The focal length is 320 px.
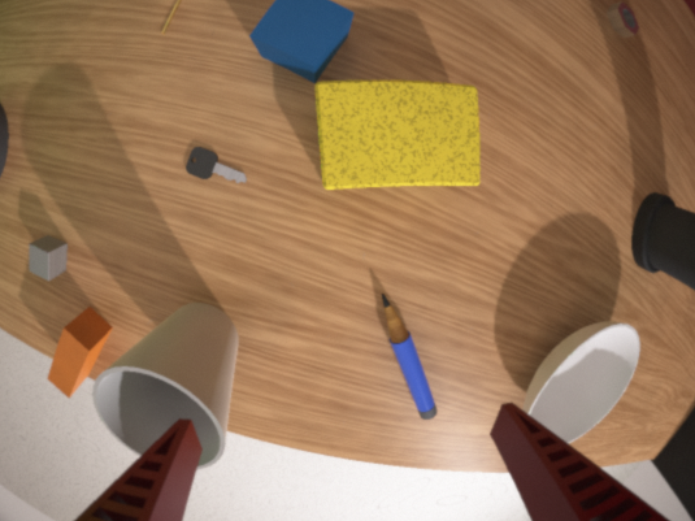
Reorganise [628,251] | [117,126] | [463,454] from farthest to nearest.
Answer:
[463,454]
[628,251]
[117,126]

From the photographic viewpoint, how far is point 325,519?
154.8cm

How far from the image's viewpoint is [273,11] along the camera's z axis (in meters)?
0.14

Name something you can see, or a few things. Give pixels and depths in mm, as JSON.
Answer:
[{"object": "marker", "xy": [409, 363], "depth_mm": 250}, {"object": "block", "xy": [302, 31], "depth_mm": 147}, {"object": "hex key", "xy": [176, 7], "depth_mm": 160}, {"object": "sponge", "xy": [398, 133], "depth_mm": 179}, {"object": "cup", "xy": [183, 363], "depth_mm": 154}]

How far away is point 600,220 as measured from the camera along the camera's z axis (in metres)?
0.24

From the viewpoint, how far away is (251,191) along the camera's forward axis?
0.704 ft

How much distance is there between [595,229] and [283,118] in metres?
0.29

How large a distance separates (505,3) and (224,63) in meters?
0.23

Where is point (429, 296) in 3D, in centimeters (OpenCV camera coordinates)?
(6.6, 2.9, 25.2)

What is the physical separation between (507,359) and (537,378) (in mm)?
38

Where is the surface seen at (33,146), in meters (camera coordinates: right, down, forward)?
(-0.276, -0.113, 0.174)

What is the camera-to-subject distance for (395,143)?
0.594 ft

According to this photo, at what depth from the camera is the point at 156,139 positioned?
19.4 centimetres

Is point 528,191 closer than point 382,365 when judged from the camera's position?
Yes

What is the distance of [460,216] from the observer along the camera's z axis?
0.766 ft

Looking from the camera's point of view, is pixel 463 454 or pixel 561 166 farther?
pixel 463 454

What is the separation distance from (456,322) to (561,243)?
4.91 inches

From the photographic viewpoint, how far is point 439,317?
10.21 inches
